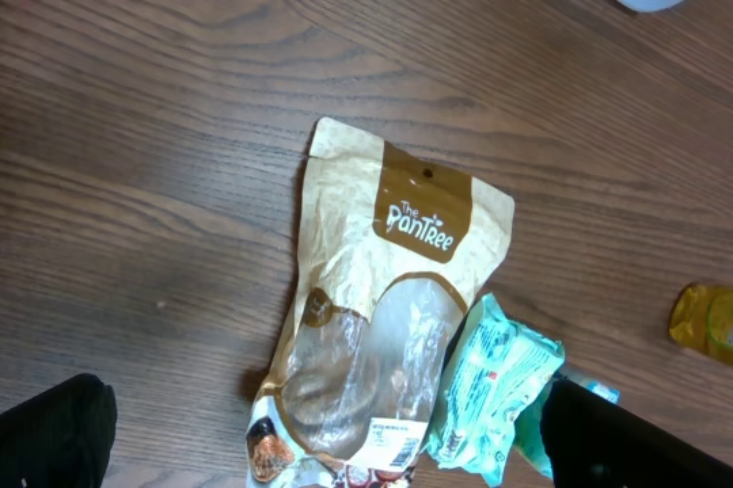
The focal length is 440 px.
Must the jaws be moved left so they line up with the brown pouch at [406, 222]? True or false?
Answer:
False.
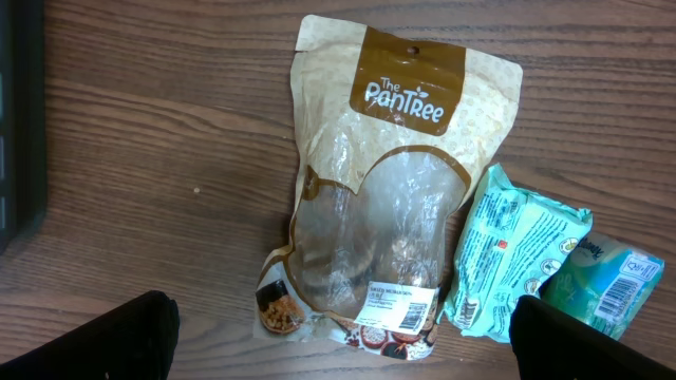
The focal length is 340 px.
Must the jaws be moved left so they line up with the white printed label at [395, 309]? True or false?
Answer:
False.
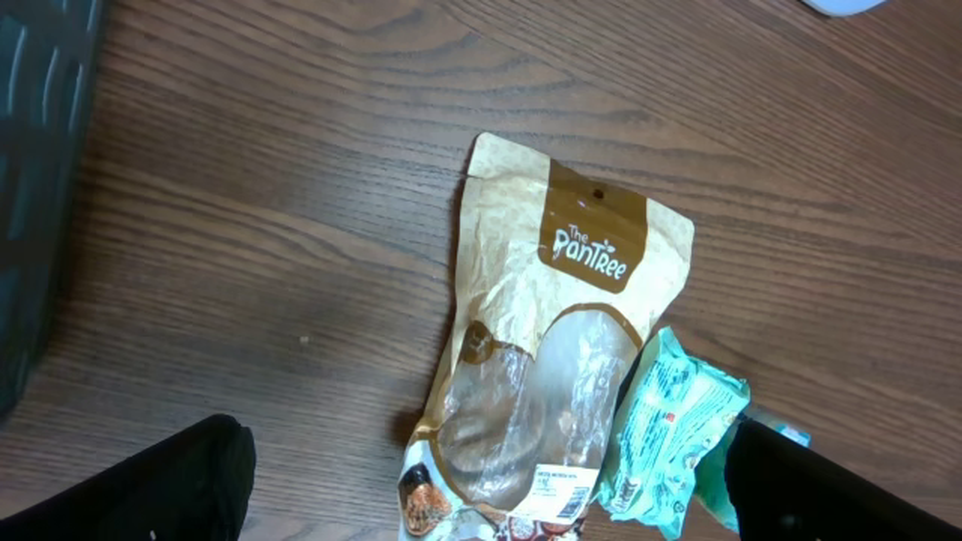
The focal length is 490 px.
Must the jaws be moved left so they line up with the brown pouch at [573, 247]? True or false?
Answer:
False.
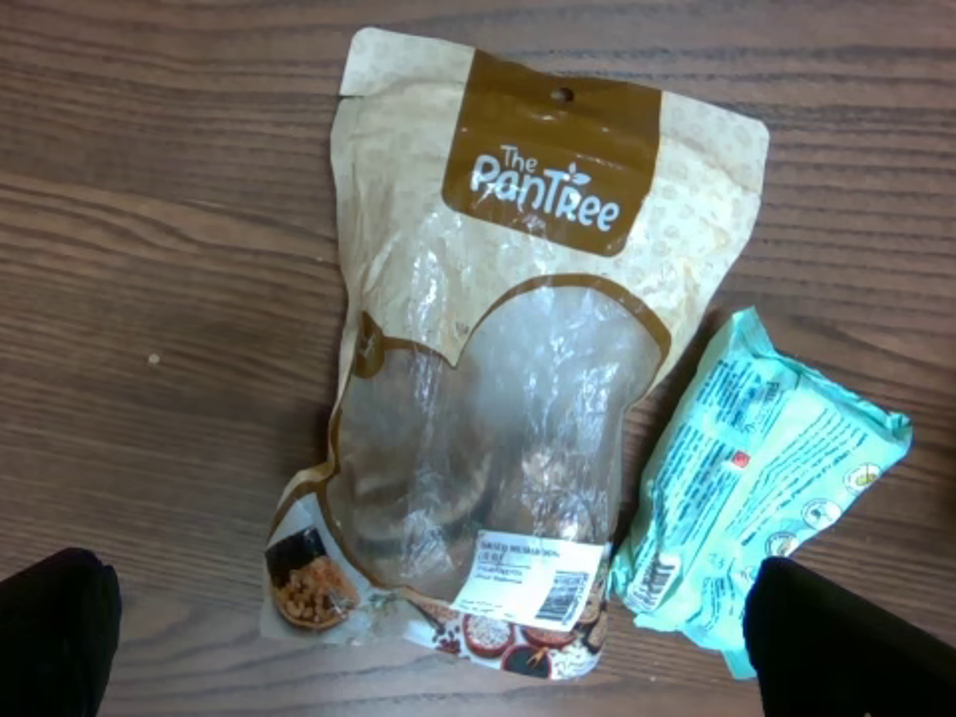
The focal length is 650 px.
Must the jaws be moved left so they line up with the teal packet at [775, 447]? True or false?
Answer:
False.
